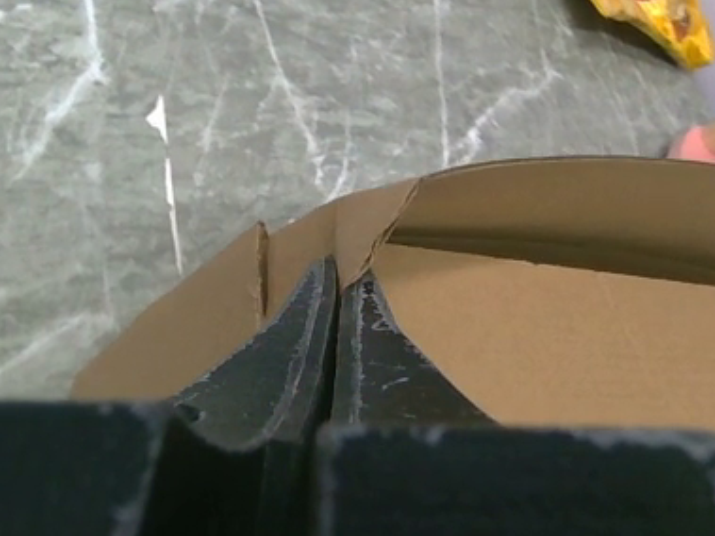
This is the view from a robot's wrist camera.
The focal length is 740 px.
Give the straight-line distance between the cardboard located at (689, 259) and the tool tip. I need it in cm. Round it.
16 cm.
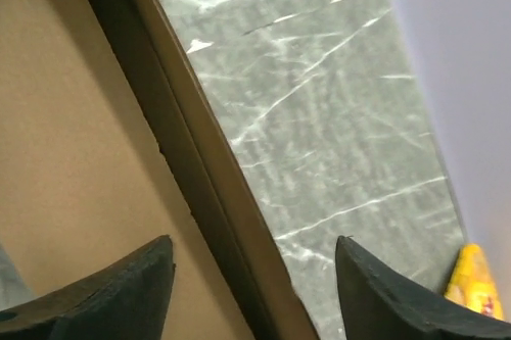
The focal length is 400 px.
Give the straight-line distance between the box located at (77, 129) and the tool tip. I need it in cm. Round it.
7 cm.
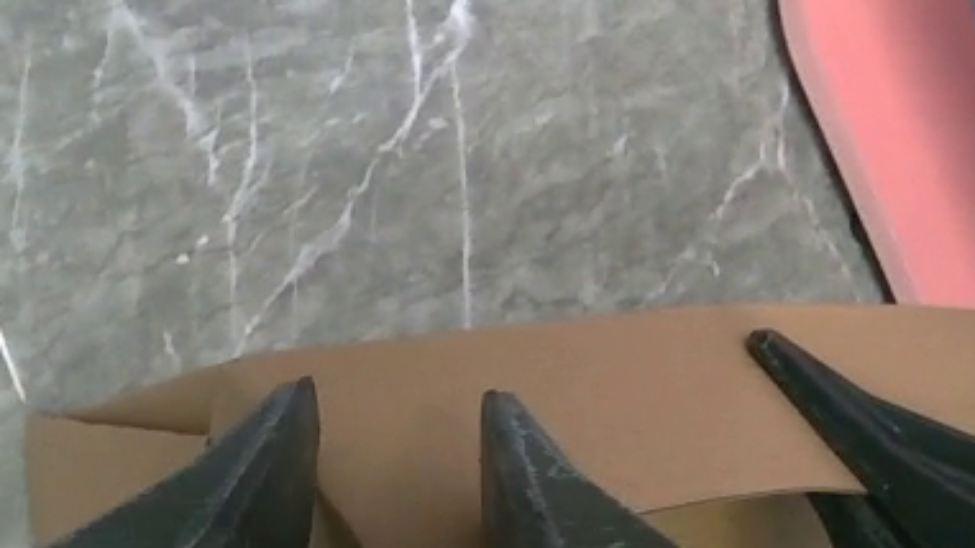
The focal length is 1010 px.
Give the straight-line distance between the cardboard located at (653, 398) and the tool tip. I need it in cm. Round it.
7 cm.
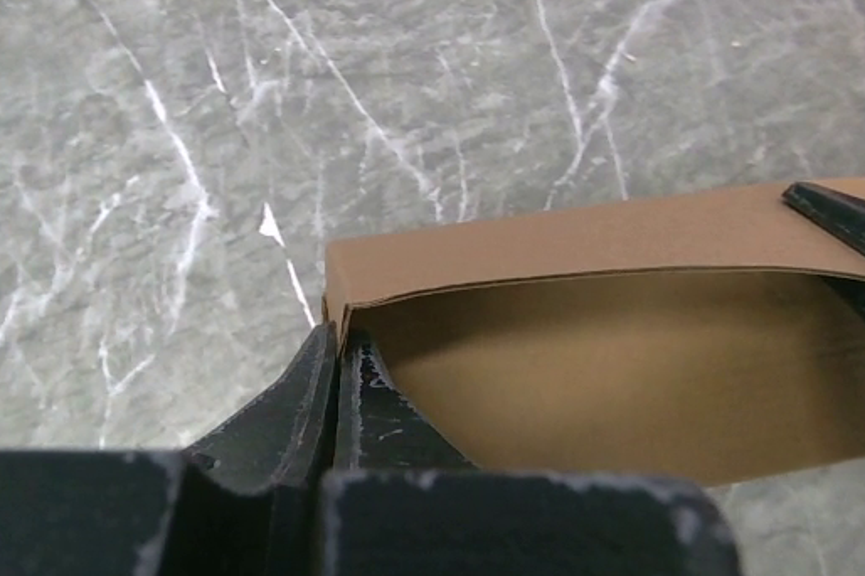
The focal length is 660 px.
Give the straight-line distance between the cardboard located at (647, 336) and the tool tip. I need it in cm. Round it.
8 cm.
